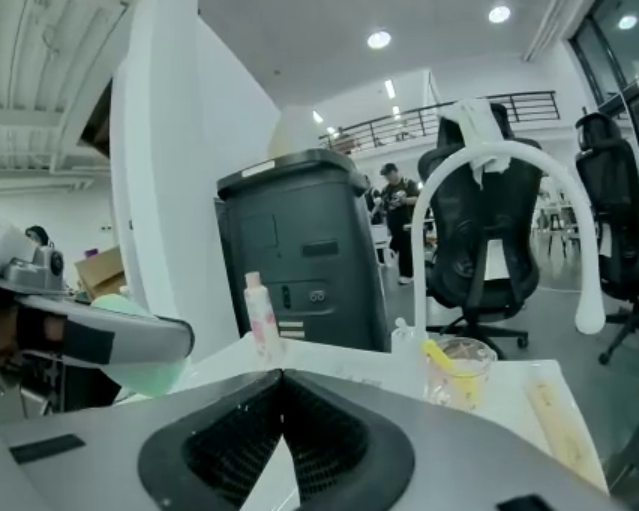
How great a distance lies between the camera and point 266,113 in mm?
2669

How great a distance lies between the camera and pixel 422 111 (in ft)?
16.269

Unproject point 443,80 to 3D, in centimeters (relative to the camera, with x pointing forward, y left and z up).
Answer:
(441.9, -306.6, 414.0)

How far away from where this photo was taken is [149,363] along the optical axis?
9.9 centimetres

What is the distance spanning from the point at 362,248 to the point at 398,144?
5584mm

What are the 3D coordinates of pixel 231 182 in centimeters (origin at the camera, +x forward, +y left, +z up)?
(75.1, 30.8, 26.7)

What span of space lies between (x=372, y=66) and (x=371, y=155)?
2223 mm

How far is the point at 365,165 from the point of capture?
5704mm

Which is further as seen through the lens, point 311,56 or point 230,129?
point 311,56

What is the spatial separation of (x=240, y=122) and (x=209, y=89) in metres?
0.488

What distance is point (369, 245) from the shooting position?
2.770 feet

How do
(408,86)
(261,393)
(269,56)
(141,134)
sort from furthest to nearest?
1. (408,86)
2. (269,56)
3. (141,134)
4. (261,393)

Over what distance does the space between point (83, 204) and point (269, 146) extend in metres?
3.255

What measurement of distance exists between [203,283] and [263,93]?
307.2 cm

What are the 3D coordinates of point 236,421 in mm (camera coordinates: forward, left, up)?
(61, 26, -55)

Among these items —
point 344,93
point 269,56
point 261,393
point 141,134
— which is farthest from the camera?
point 344,93

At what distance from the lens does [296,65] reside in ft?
14.874

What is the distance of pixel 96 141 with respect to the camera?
1.845 m

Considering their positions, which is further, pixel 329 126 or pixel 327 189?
pixel 329 126

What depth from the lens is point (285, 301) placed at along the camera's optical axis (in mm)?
807

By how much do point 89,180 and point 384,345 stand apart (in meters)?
4.470

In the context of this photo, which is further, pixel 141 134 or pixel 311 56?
pixel 311 56

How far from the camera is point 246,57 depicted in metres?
4.057
